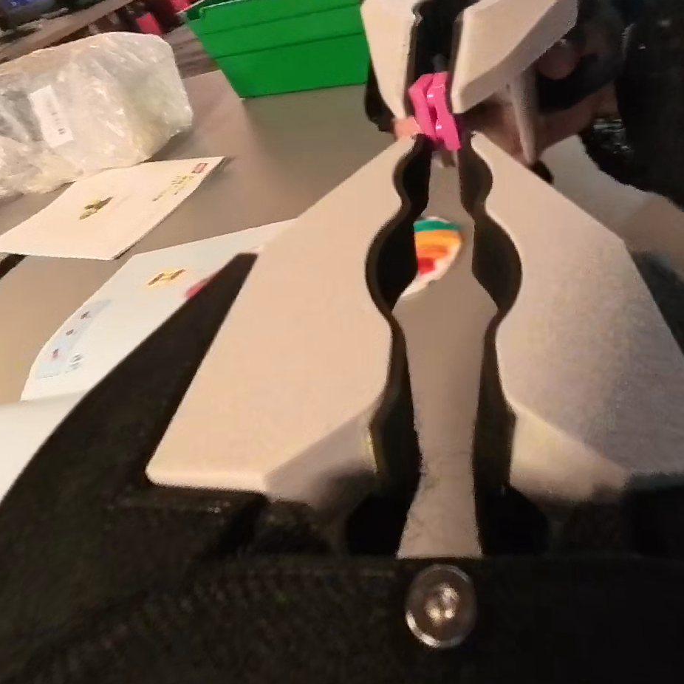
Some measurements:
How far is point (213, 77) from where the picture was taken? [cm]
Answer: Around 73.4 centimeters
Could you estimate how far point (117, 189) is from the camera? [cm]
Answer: Around 54.7 centimeters
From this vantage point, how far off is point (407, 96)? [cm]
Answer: Around 12.4 centimeters
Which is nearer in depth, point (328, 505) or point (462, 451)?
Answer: Point (328, 505)
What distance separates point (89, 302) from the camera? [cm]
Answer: Around 39.9 centimeters
